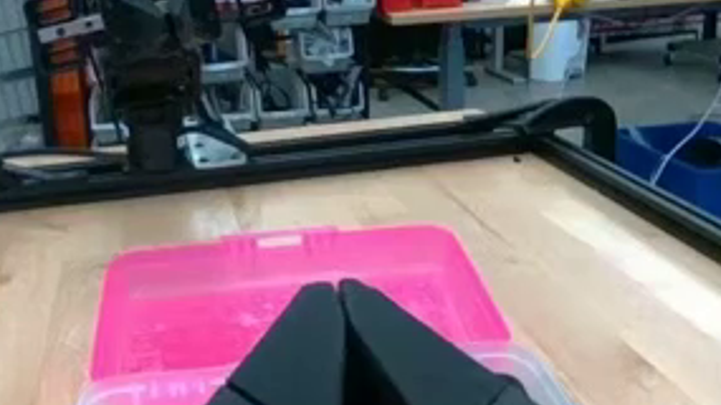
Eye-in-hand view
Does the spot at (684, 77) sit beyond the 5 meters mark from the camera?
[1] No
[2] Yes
1
